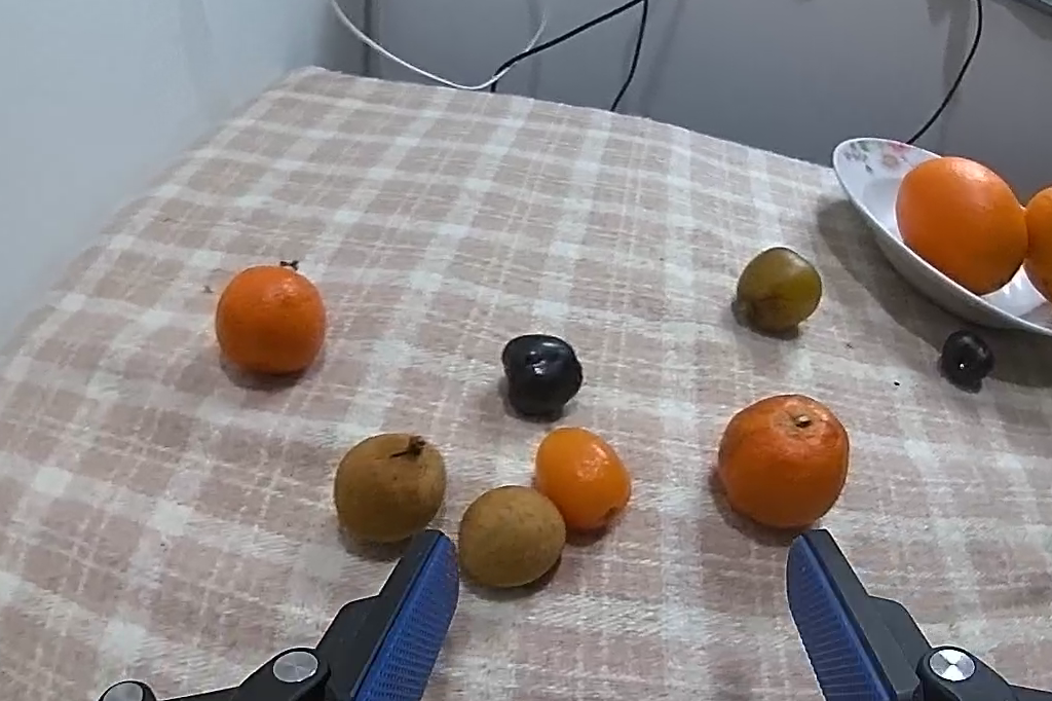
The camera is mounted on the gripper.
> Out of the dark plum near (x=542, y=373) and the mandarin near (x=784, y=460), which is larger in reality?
the mandarin
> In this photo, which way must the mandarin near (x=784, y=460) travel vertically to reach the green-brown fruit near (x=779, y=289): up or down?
up
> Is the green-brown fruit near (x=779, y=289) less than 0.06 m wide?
yes
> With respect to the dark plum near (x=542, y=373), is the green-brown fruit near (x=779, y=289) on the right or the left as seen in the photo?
right
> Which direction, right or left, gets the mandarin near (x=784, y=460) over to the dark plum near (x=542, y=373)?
left
